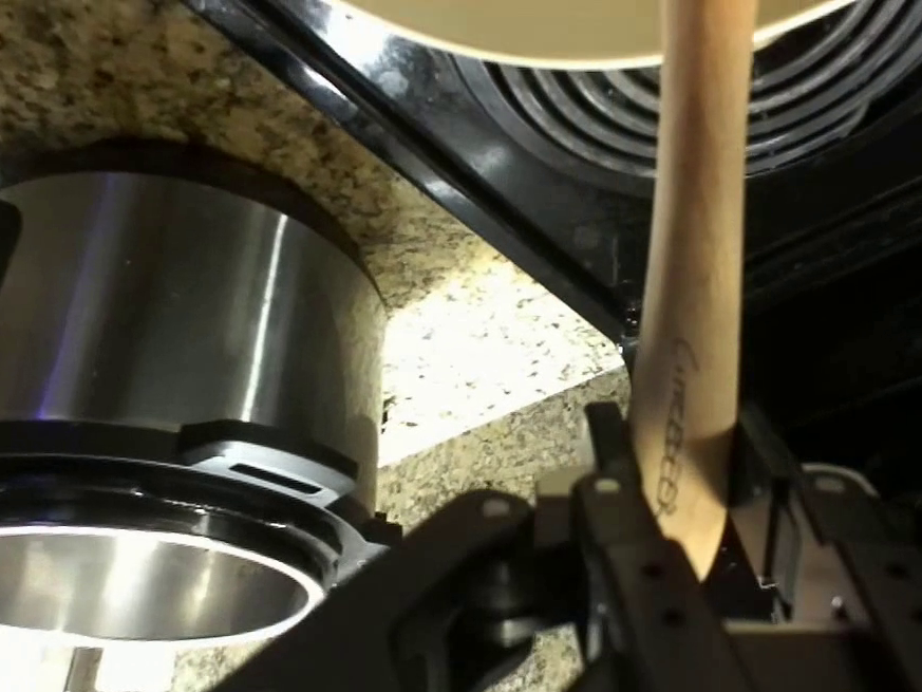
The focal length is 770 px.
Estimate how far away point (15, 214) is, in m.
0.355
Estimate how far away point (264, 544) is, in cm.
34.3
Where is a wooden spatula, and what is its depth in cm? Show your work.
Position in the image: (687, 371)
Endpoints: (647, 284), (740, 289)
Size in pixels = √((740 − 647)² + (289 − 284)²) = 93 px
Physical size ≈ 1.9 cm
Distance from the camera = focal length × physical size / size in pixels = 770 × 1.9 / 93 = 15.7 cm
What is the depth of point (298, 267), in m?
0.393
